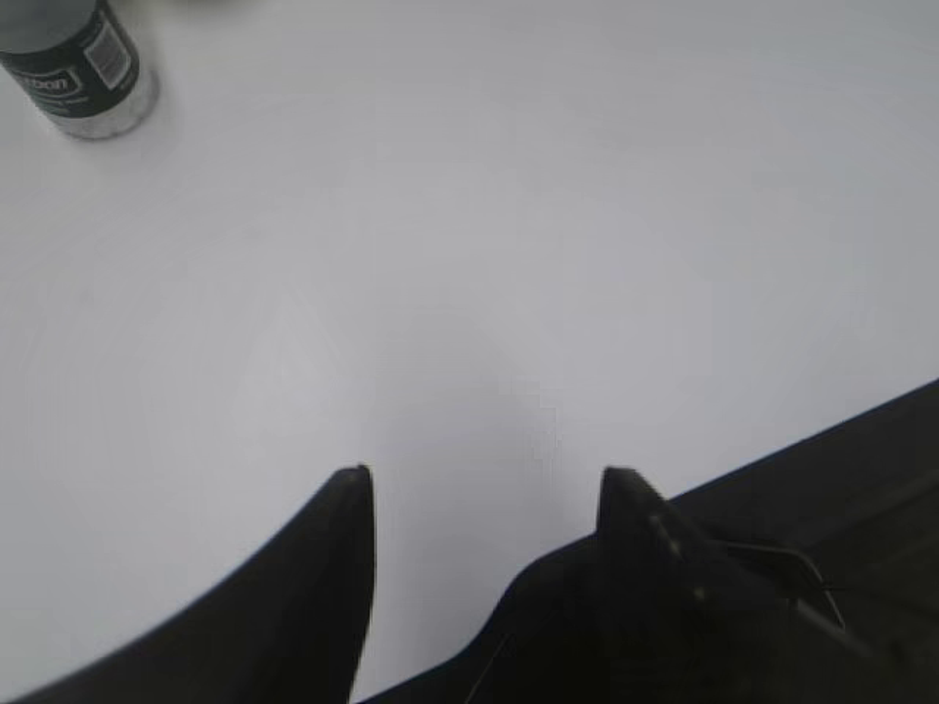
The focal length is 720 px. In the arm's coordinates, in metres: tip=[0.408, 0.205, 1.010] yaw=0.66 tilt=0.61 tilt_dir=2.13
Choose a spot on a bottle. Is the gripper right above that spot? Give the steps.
Bottle: at (66, 50)
Where the gripper would land: (440, 516)
Error right in the picture ≈ -0.171 m
Error up in the picture ≈ 0.199 m
Picture right, in the arm's axes = (cos(yaw), sin(yaw)) = (cos(0.66), sin(0.66)) = (0.790, 0.613)
Picture up, in the arm's axes = (-sin(yaw), cos(yaw)) = (-0.613, 0.790)
Move = error right × picture right + error up × picture up = -0.171 × (0.790, 0.613) + 0.199 × (-0.613, 0.790) = (-0.257, 0.052) m
Goal = tip + move = (0.408, 0.205) + (-0.257, 0.052) = (0.151, 0.257) m
Distance to move = √((-0.257)² + 0.052²) = 0.262 m
Lined up (within 0.02 m)? 0.262 ≥ 0.02, so no
